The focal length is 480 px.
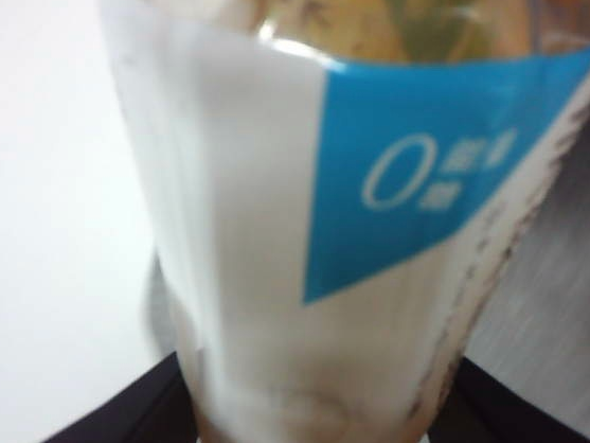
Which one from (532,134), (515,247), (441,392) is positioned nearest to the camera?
(441,392)

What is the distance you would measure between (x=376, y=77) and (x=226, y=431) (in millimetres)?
110

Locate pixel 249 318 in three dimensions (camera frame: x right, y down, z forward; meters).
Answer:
(-0.008, 0.018, 0.087)

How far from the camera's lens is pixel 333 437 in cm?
8.0

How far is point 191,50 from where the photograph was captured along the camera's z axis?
17.3 cm

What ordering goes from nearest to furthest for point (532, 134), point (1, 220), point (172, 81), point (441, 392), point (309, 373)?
point (309, 373), point (441, 392), point (172, 81), point (532, 134), point (1, 220)

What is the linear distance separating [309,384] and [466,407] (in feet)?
0.099

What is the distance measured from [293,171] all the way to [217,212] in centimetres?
2.7

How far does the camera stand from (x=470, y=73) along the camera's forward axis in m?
0.187

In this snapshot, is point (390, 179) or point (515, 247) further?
point (515, 247)

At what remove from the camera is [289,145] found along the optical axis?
0.421ft

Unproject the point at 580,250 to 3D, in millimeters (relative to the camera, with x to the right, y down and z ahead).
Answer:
(142, 14, 235)

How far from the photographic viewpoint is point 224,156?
0.141 metres

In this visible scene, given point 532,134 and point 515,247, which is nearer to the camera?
point 532,134

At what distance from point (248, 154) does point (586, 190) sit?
181mm

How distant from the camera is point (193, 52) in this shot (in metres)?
0.172

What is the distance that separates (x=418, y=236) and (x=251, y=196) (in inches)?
2.48

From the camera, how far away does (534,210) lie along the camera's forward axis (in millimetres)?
254

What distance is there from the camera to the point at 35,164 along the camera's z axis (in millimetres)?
436

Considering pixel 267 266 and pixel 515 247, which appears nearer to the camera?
pixel 267 266

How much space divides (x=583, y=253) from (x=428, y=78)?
0.132 meters

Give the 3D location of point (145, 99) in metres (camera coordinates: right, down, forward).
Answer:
(-0.063, -0.052, 0.207)

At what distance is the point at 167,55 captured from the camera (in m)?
0.183
